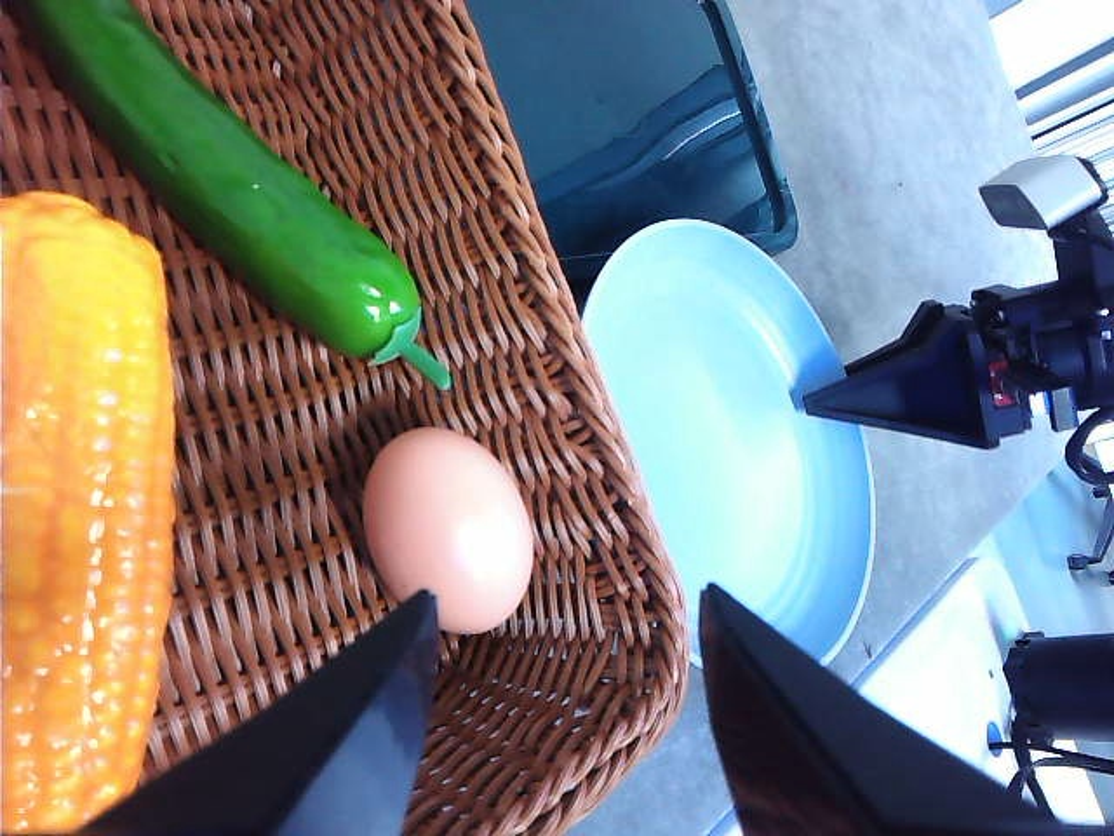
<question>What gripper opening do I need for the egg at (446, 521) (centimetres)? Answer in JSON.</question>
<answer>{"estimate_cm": 4.5}</answer>
